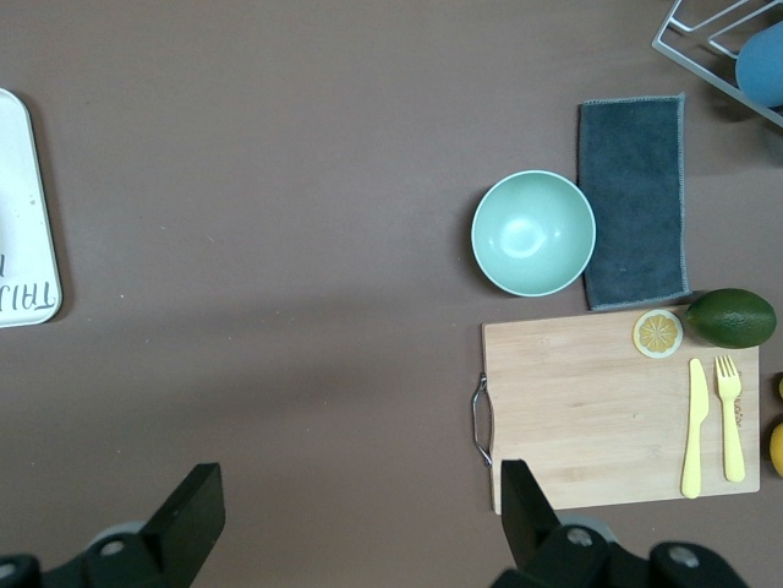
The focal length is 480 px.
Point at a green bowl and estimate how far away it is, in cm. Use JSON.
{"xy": [534, 223], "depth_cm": 54.0}
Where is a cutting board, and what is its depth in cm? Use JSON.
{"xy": [591, 410], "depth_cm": 56.3}
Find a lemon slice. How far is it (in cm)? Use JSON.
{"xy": [656, 330], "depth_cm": 55.2}
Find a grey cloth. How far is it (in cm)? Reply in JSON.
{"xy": [631, 184], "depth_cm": 54.5}
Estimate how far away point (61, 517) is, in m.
0.577
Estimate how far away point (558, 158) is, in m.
0.545
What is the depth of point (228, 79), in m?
0.531
